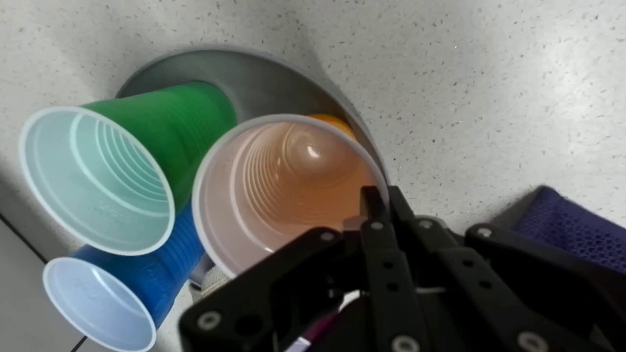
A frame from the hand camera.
Question: Between the spot at pixel <150, 156> and the spot at pixel <524, 139>, which is further from where the shot was taken?
Answer: the spot at pixel <524, 139>

Question: Between the spot at pixel <293, 200> and the spot at pixel <444, 168>, which is further from where the shot was taken?
Answer: the spot at pixel <444, 168>

Question: Between the spot at pixel <552, 238> and the spot at pixel <12, 53>, which is further from where the shot was taken?
Answer: the spot at pixel <12, 53>

Question: does the spot at pixel <200, 215> sit further than 10 centimetres away from the lens
Answer: yep

Question: Please determine how far apart the spot at pixel <150, 156> and the spot at pixel <12, 53> are.
Answer: about 25.1 centimetres

